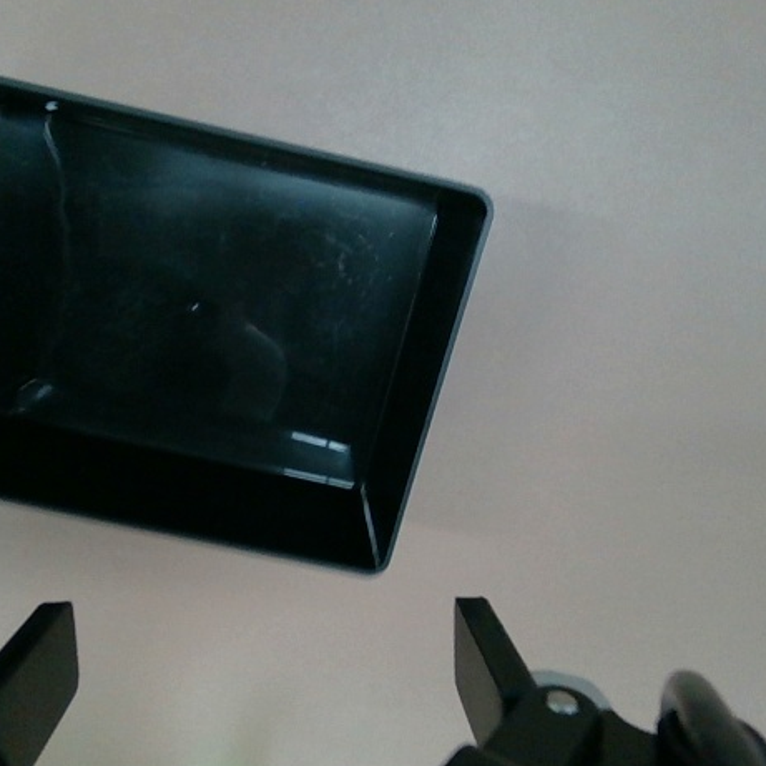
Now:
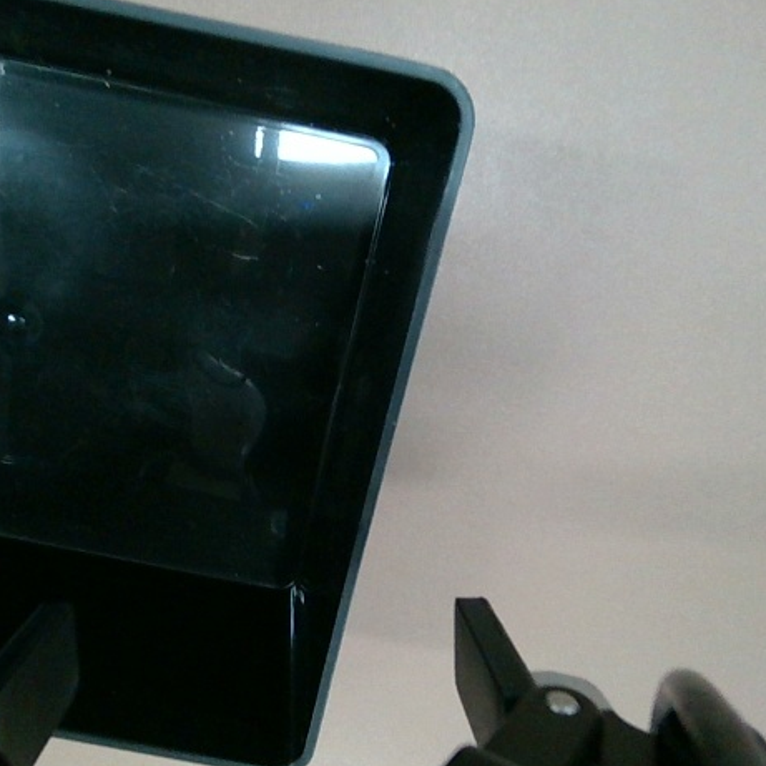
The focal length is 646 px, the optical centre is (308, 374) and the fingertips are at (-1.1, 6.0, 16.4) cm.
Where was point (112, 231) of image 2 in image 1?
[260, 253]
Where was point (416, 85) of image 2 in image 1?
[462, 194]
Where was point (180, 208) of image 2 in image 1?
[304, 239]
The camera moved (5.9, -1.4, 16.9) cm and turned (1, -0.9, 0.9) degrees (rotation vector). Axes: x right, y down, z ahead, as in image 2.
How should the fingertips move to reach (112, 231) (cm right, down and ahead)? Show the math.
Same point in image 1: (260, 253)
Lens distortion: small
With the camera's turn undone = (260, 253) rotated by (-1, 0.9, -0.9) degrees = (269, 265)
Shift in x = 269 − 112 = 157 px
Pixels from centre = 269 − 308 = -39 px
Depth = (focal length × move right − pixels from centre × move ahead) ÷ shift = (646 × 5.9 − (-39) × 16.9) ÷ 157 = (3811.4 − (-659.1)) ÷ 157 = 4470.5 ÷ 157 = 28.5 cm
Right of the camera = (x − centre x) × depth ÷ focal length = (112 − 308) × 28.5 ÷ 646 = -8.6 cm
Down from the camera = (y − centre y) × depth ÷ focal length = (231 − 374) × 28.5 ÷ 646 = -6.3 cm
From the fingertips = (right, down, depth) − fingertips = (-8.6, -6.3, 28.5) − (-1.1, 6.0, 16.4) = (-7.5, -12.3, 12.1) cm
If I closed now, would that point be between the fingertips? no
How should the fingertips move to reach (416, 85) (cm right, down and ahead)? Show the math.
Same point in image 1: (462, 194)
Lens distortion: small
With the camera's turn undone = (462, 194) rotated by (-1, 0.9, -0.9) degrees = (469, 203)
Shift in y = 203 − 85 = 118 px
Pixels from centre = 203 − 374 = -171 px
Depth = (focal length × move down − pixels from centre × move ahead) ÷ shift = (646 × (-1.4) − (-171) × 16.9) ÷ 118 = (-904.4 − (-2889.9)) ÷ 118 = 1985.5 ÷ 118 = 16.8 cm
Right of the camera = (x − centre x) × depth ÷ focal length = (416 − 308) × 16.8 ÷ 646 = 2.8 cm
Down from the camera = (y − centre y) × depth ÷ focal length = (85 − 374) × 16.8 ÷ 646 = -7.5 cm
From the fingertips = (right, down, depth) − fingertips = (2.8, -7.5, 16.8) − (-1.1, 6.0, 16.4) = (3.9, -13.5, 0.4) cm
If I closed now, would that point be between the fingertips? no
